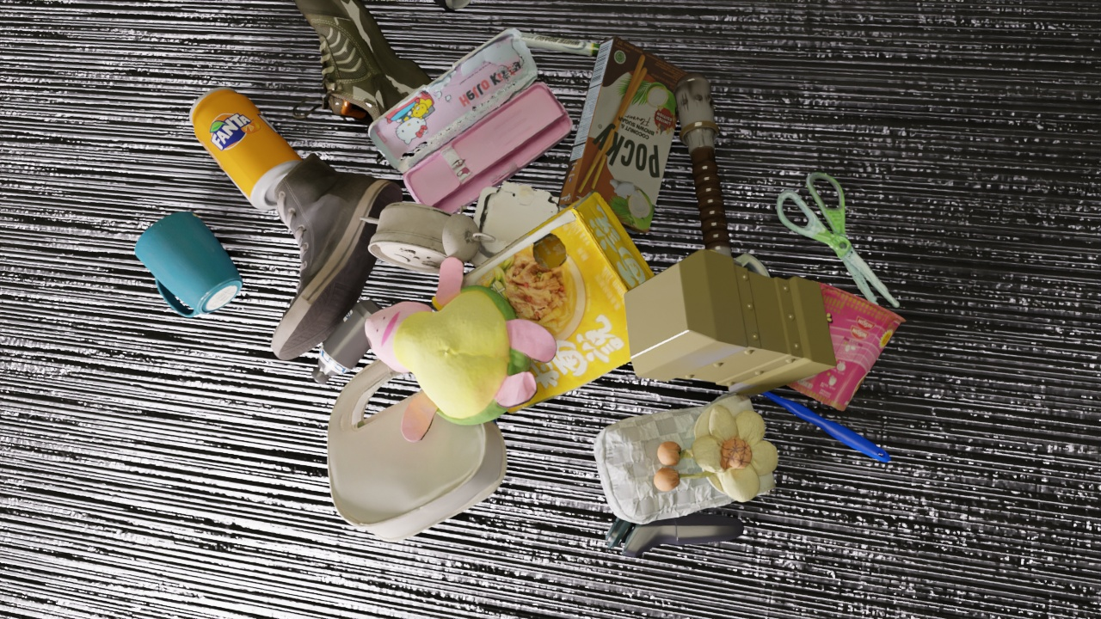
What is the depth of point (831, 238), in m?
0.83
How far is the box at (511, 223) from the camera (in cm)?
87.5
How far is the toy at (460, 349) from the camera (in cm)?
80.5
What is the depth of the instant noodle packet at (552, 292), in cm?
82.8
